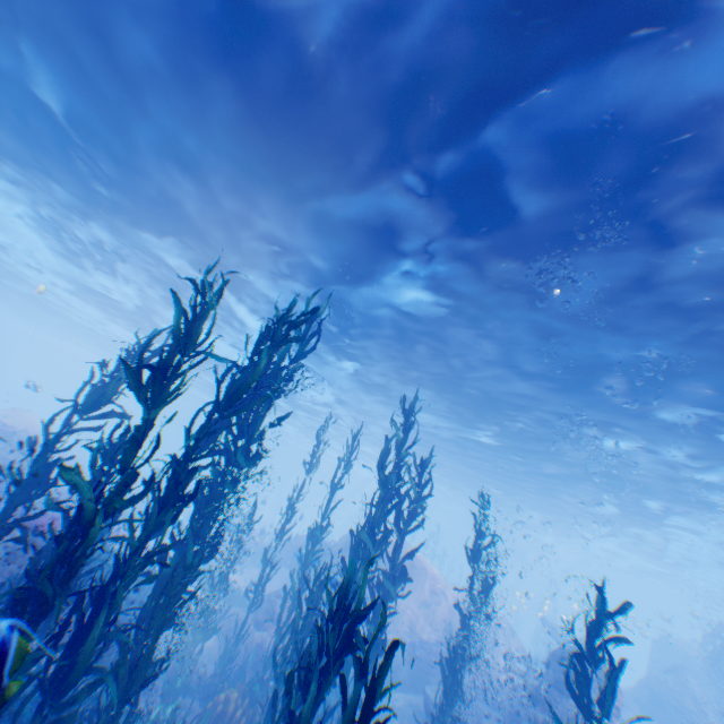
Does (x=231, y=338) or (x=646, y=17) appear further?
(x=231, y=338)

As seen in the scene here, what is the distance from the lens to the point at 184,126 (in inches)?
367

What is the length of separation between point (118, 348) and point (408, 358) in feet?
135

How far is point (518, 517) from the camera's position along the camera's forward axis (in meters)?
44.6

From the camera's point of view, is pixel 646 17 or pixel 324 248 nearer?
pixel 646 17

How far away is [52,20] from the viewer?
8062 millimetres

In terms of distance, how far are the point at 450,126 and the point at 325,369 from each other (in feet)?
54.1

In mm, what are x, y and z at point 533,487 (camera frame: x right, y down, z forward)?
(13641, 9949, 28812)

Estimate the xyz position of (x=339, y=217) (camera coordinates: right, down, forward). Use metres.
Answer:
(-0.62, -4.06, 10.20)

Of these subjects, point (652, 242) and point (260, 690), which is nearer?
point (652, 242)

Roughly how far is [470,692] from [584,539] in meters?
34.0

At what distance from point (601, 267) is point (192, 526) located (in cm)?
1011

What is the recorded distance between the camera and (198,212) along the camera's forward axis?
12.5 meters

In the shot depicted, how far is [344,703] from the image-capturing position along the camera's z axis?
11.2 feet

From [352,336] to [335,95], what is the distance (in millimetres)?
10318

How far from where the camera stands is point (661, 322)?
9297 mm

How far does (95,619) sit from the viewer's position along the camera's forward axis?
427 cm

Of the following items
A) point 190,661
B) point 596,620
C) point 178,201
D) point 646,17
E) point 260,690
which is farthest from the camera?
point 178,201

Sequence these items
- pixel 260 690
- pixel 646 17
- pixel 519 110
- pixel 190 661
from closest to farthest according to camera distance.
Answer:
1. pixel 646 17
2. pixel 519 110
3. pixel 190 661
4. pixel 260 690

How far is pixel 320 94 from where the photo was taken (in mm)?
7312

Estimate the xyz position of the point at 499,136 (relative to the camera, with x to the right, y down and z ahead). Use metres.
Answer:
(2.57, -4.22, 6.77)

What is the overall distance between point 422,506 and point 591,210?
7652mm

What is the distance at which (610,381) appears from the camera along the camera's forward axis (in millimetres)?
12383
